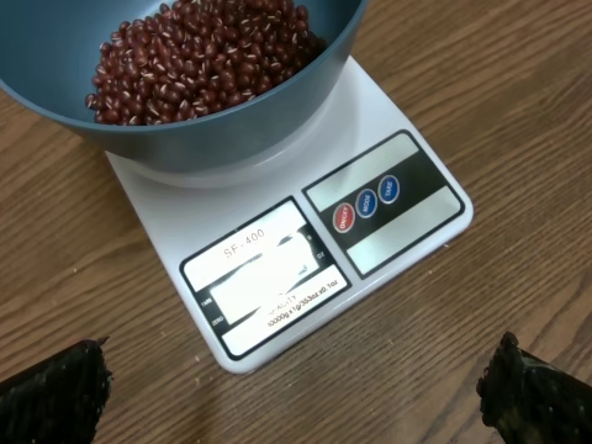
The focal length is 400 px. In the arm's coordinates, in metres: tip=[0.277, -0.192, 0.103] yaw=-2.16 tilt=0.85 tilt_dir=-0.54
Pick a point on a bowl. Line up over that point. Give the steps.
Bowl: pixel (37, 37)
Going straight down, the gripper lands at: (314, 378)
Error right in the image ≈ -0.128 m
Error up in the image ≈ 0.147 m
Image right, in the arm's axes = (cos(yaw), sin(yaw)) = (cos(-2.16), sin(-2.16)) = (-0.556, -0.831)
Image up, in the arm's axes = (-sin(yaw), cos(yaw)) = (0.831, -0.556)
Move = error right × image right + error up × image up = -0.128 × (-0.556, -0.831) + 0.147 × (0.831, -0.556) = (0.193, 0.025) m
Goal = tip + move = (0.277, -0.192) + (0.193, 0.025) = (0.470, -0.167) m
Distance to move = √(0.193² + 0.025²) = 0.195 m
Already lined up (within 0.02 m)? 0.195 ≥ 0.02, so no
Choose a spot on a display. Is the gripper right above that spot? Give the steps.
Display: pixel (262, 276)
Going straight down, the gripper lands at: (314, 378)
Error right in the image ≈ -0.025 m
Error up in the image ≈ 0.047 m
Image right, in the arm's axes = (cos(yaw), sin(yaw)) = (cos(-2.16), sin(-2.16)) = (-0.556, -0.831)
Image up, in the arm's axes = (-sin(yaw), cos(yaw)) = (0.831, -0.556)
Move = error right × image right + error up × image up = -0.025 × (-0.556, -0.831) + 0.047 × (0.831, -0.556) = (0.053, -0.005) m
Goal = tip + move = (0.277, -0.192) + (0.053, -0.005) = (0.330, -0.197) m
Distance to move = √(0.053² + (-0.005)²) = 0.053 m
Lined up (within 0.02 m)? 0.053 ≥ 0.02, so no
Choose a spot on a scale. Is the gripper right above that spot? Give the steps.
Scale: pixel (284, 232)
Going straight down, the gripper lands at: (314, 378)
Error right in the image ≈ -0.015 m
Error up in the image ≈ 0.069 m
Image right, in the arm's axes = (cos(yaw), sin(yaw)) = (cos(-2.16), sin(-2.16)) = (-0.556, -0.831)
Image up, in the arm's axes = (-sin(yaw), cos(yaw)) = (0.831, -0.556)
Move = error right × image right + error up × image up = -0.015 × (-0.556, -0.831) + 0.069 × (0.831, -0.556) = (0.066, -0.026) m
Goal = tip + move = (0.277, -0.192) + (0.066, -0.026) = (0.343, -0.218) m
Distance to move = √(0.066² + (-0.026)²) = 0.071 m
Lined up (within 0.02 m)? 0.071 ≥ 0.02, so no
